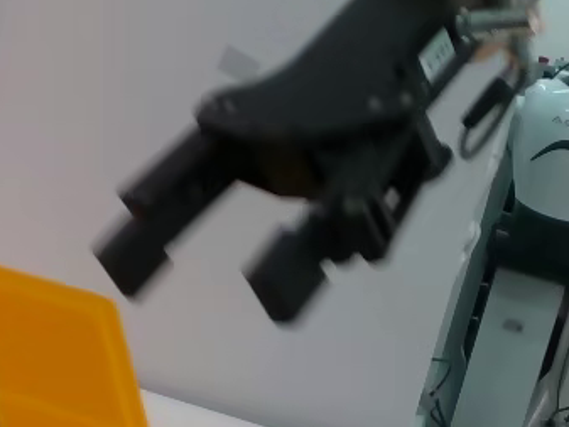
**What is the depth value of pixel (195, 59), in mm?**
roughly 799 millimeters

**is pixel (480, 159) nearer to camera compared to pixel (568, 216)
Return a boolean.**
true

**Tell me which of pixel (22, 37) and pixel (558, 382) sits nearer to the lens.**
pixel (22, 37)

